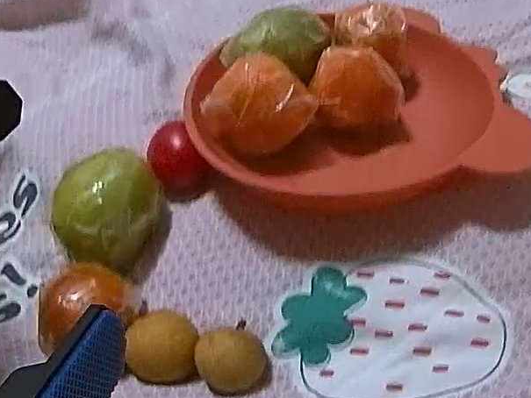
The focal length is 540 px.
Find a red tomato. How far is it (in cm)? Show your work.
Pixel: (171, 155)
Endpoints: (157, 131), (195, 192)
Apparent span = √((195 - 157)² + (192 - 131)²) = 72 px
Actual span ≈ 3.0 cm
Depth = focal length × actual span / apparent span = 540 × 3.0 / 72 = 22.5 cm
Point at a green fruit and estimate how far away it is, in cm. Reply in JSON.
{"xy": [108, 195], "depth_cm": 18.4}
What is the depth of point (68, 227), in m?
0.178
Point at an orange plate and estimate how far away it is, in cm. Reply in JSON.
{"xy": [459, 124], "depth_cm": 22.9}
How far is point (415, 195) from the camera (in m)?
0.201
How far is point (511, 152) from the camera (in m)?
0.189
